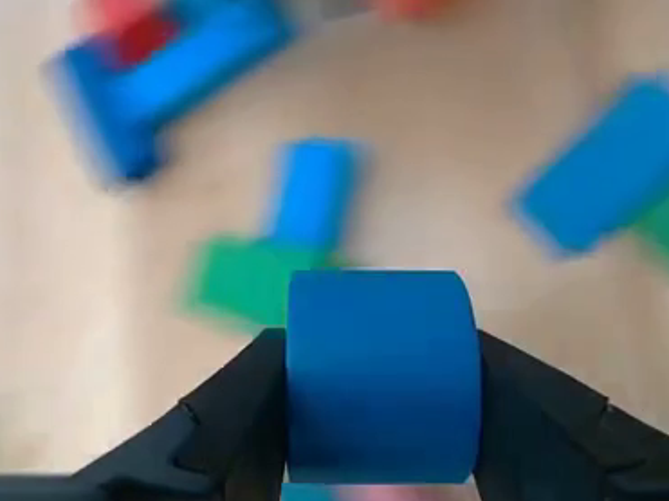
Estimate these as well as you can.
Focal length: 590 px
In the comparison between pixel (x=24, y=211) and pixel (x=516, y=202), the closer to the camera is pixel (x=516, y=202).
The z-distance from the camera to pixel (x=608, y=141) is 7.6 inches.
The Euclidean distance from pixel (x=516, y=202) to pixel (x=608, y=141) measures 1.4 inches.
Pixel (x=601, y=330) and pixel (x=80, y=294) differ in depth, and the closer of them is pixel (x=601, y=330).
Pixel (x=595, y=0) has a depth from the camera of 8.7 inches.
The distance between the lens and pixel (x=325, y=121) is 9.3 inches.
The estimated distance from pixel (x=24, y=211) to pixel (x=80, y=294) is 2.1 inches.
